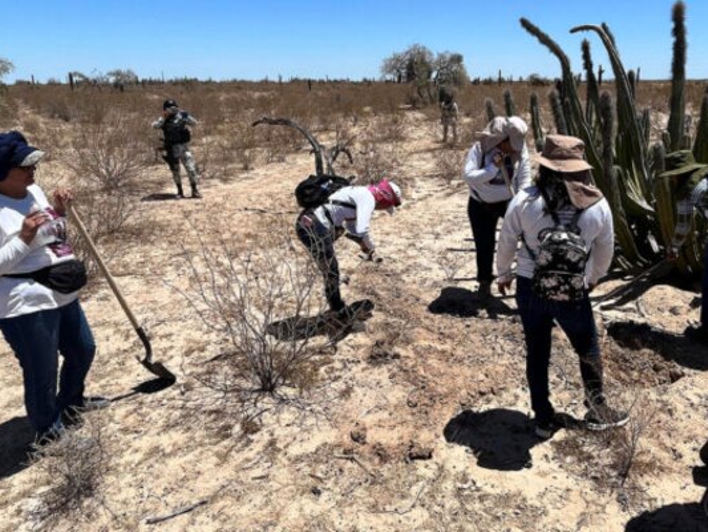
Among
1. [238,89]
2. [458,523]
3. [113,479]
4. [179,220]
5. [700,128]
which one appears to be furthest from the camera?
[238,89]

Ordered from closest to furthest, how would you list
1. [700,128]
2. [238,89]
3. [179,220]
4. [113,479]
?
1. [113,479]
2. [700,128]
3. [179,220]
4. [238,89]

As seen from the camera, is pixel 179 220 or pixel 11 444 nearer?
pixel 11 444

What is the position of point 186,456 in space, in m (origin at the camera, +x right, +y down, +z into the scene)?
(-0.83, 0.96, 2.94)

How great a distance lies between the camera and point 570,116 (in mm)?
4940

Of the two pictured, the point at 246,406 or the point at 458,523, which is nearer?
the point at 458,523

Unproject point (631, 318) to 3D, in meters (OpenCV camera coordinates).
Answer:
(1.98, 0.37, 3.94)

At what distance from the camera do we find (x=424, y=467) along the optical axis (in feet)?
8.95

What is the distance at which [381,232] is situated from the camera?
255 inches

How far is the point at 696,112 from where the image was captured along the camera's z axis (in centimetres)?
1490

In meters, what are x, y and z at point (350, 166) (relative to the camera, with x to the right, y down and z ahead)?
(-0.05, -1.71, 9.91)

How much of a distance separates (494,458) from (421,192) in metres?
5.95

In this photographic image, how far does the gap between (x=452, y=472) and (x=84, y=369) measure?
1946mm

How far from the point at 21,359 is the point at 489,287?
10.1 ft

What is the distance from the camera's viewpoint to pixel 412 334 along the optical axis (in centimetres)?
400

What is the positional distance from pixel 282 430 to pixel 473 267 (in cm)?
273

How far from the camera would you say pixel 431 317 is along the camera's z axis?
14.0ft

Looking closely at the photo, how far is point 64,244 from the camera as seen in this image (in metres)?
2.78

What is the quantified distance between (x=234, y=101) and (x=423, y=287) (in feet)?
76.3

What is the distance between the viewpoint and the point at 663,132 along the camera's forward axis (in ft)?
13.9

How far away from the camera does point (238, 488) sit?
2686 mm

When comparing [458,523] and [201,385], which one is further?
[201,385]

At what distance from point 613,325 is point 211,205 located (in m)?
5.99
